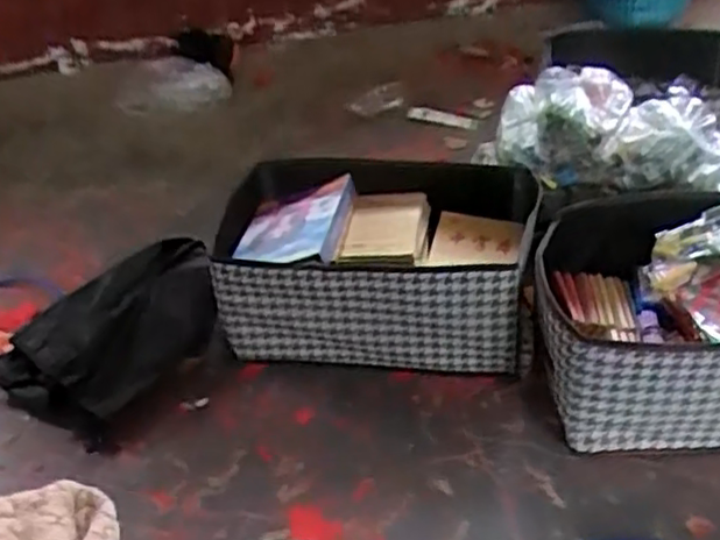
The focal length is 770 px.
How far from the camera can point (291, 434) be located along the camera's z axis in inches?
38.89

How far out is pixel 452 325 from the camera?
3.438 ft

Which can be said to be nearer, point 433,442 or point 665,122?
point 433,442

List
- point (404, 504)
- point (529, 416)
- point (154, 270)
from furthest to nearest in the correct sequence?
1. point (154, 270)
2. point (529, 416)
3. point (404, 504)

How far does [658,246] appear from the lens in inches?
41.28

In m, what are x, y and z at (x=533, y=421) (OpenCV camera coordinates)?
(0.224, 0.196, 0.997)

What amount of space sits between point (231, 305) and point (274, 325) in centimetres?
6.5

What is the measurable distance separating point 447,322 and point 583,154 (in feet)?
1.799

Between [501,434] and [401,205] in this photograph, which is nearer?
[501,434]

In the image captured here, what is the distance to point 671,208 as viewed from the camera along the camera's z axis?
1.110 m

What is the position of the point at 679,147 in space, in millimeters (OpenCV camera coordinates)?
(554, -213, 1337)

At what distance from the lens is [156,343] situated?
112.5 centimetres

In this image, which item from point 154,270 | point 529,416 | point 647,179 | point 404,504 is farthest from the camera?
point 647,179

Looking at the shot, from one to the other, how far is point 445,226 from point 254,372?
387mm

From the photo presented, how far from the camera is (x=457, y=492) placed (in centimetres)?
91.4

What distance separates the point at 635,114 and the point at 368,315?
784mm

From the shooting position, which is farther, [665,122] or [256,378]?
[665,122]

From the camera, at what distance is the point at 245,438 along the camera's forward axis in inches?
38.77

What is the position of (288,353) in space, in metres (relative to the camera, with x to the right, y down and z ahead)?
(-0.101, 0.118, 1.091)

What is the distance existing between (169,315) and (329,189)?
0.317m

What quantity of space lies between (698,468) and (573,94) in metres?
0.764

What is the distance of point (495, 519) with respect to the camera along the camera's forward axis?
0.884 metres

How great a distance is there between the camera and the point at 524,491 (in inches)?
36.18
